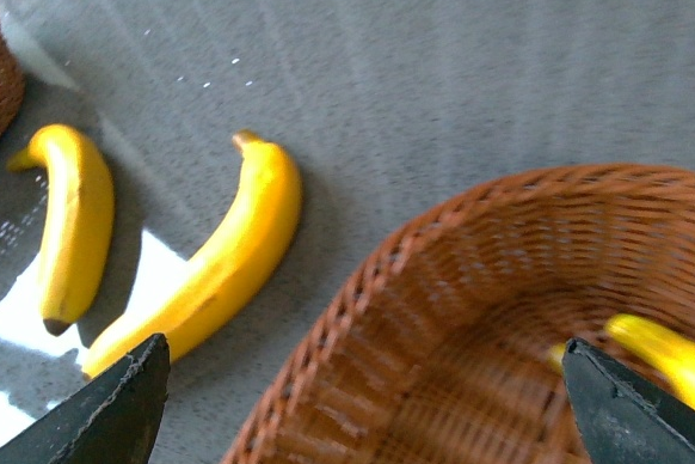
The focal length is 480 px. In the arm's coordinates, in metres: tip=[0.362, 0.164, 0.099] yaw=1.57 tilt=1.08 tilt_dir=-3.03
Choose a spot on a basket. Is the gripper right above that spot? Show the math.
Basket: pixel (418, 408)
Going straight down, the gripper lands at: (403, 448)
Offset right in the picture ≈ 0.009 m
Offset up in the picture ≈ 0.017 m
Picture right, in the arm's axes = (cos(yaw), sin(yaw)) = (cos(1.57), sin(1.57)) = (0.001, 1.000)
Picture up, in the arm's axes = (-sin(yaw), cos(yaw)) = (-1.000, 0.001)
Move = offset right × picture right + offset up × picture up = 0.009 × (0.001, 1.000) + 0.017 × (-1.000, 0.001) = (-0.017, 0.009) m
Goal = tip + move = (0.362, 0.164) + (-0.017, 0.009) = (0.345, 0.173) m
Distance to move = √((-0.017)² + 0.009²) = 0.019 m
Lined up (within 0.02 m)? 0.019 < 0.02, so yes
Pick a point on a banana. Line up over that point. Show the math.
Banana: pixel (81, 195)
Going straight down, the gripper lands at: (403, 448)
Offset right in the picture ≈ -0.190 m
Offset up in the picture ≈ 0.149 m
Picture right, in the arm's axes = (cos(yaw), sin(yaw)) = (cos(1.57), sin(1.57)) = (0.001, 1.000)
Picture up, in the arm's axes = (-sin(yaw), cos(yaw)) = (-1.000, 0.001)
Move = offset right × picture right + offset up × picture up = -0.190 × (0.001, 1.000) + 0.149 × (-1.000, 0.001) = (-0.149, -0.190) m
Goal = tip + move = (0.362, 0.164) + (-0.149, -0.190) = (0.213, -0.026) m
Distance to move = √((-0.149)² + (-0.190)²) = 0.241 m
Lined up already (within 0.02 m)? 0.241 ≥ 0.02, so no
